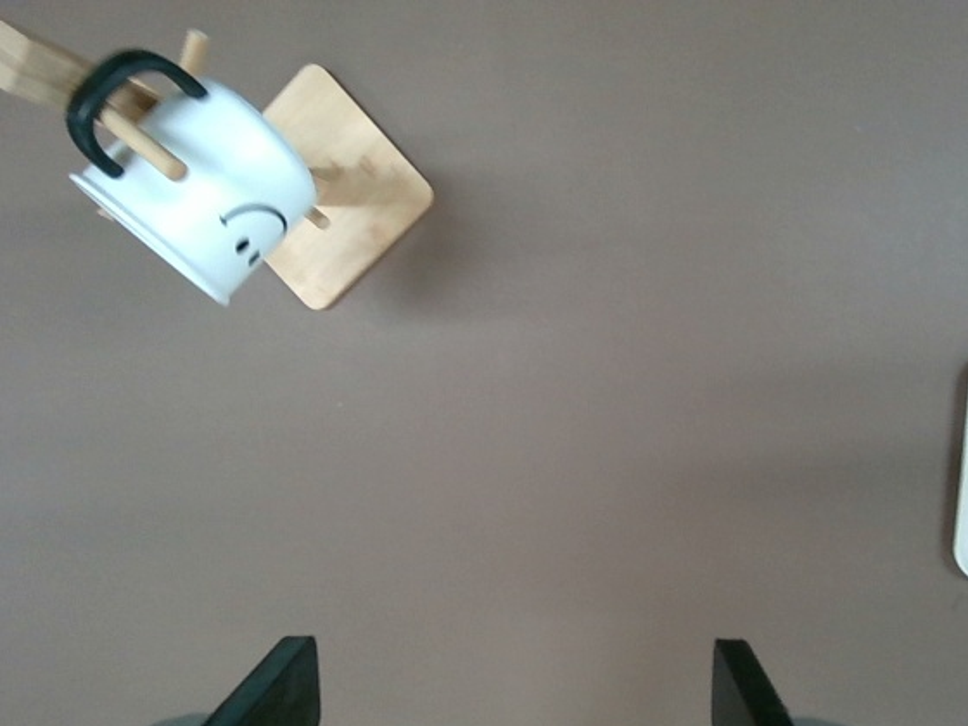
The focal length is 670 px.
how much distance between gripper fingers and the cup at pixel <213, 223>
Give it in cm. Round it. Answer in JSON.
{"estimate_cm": 30}
